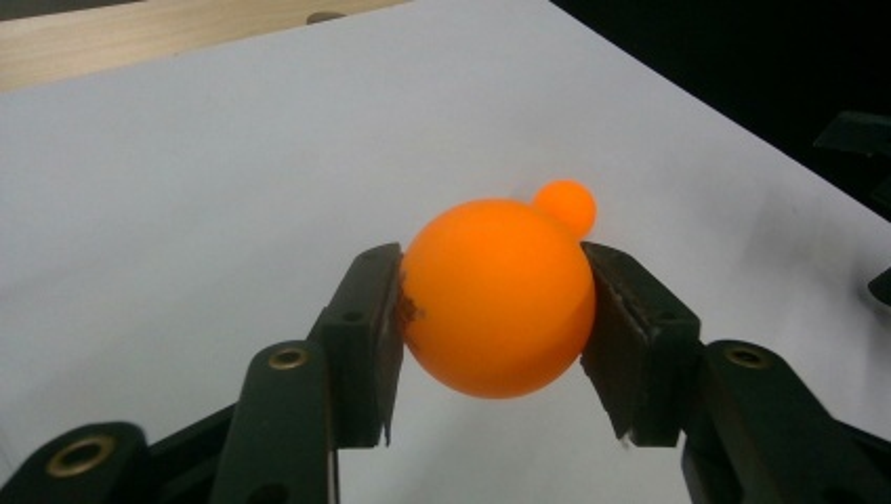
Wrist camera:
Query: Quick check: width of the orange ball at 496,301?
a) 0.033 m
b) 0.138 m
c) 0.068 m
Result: a
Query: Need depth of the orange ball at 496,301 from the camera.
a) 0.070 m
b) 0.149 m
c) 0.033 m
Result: a
